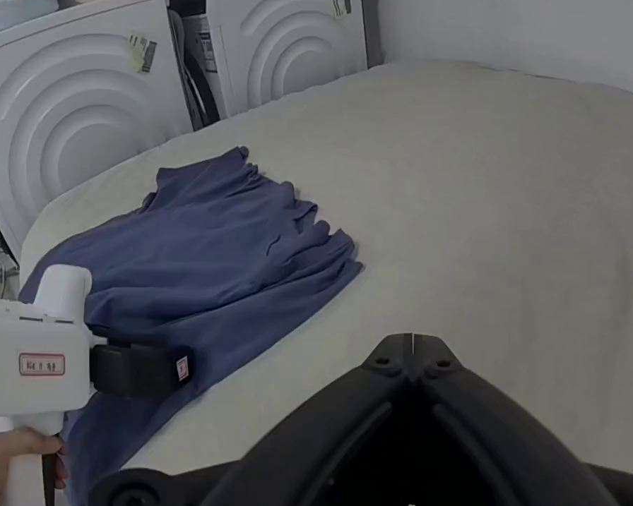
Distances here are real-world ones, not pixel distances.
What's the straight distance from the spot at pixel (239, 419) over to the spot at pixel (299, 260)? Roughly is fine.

About 18 centimetres.

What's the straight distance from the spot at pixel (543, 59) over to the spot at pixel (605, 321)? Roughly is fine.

About 92 centimetres.

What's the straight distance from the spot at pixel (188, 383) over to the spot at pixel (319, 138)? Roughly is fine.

About 50 centimetres.

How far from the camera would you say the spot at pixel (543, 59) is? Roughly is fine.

About 88 centimetres.

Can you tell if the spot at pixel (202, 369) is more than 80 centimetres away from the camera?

No.

